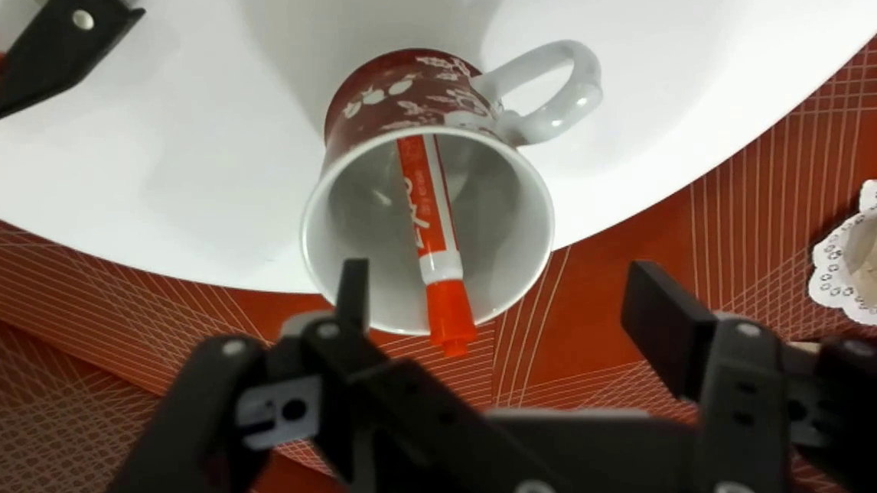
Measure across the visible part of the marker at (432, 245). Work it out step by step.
Physical size ≈ 1.6 cm
Edge pixels: (417, 248), (456, 242)
Size in the image = √((456 - 417)² + (248 - 242)²) = 39 px
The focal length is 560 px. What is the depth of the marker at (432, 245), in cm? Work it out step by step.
Distance from the camera = focal length · physical size / size in the image = 560 · 1.6 / 39 = 23.0 cm
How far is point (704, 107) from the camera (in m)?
0.284
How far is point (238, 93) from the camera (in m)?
0.271
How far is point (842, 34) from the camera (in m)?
0.265
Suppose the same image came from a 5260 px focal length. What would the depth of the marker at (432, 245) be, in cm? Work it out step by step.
Distance from the camera = focal length · physical size / size in the image = 5260 · 1.6 / 39 = 215.8 cm
